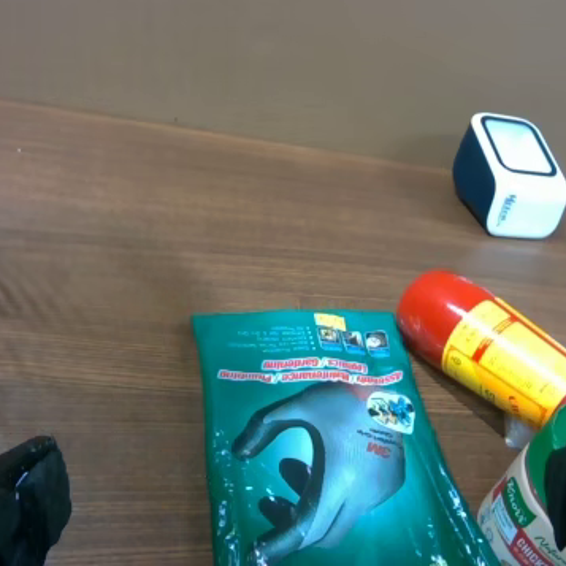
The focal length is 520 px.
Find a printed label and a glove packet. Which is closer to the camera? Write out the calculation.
Printed label: at (506, 360), depth ≈ 29.6 cm
Glove packet: at (333, 492), depth ≈ 24.6 cm
Compare the depths: 24.6 < 29.6
Closer to the camera: glove packet
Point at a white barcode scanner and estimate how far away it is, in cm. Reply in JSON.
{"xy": [509, 178], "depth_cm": 50.6}
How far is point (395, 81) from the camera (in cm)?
57.7
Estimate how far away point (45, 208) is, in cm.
41.2
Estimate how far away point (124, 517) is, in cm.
23.5
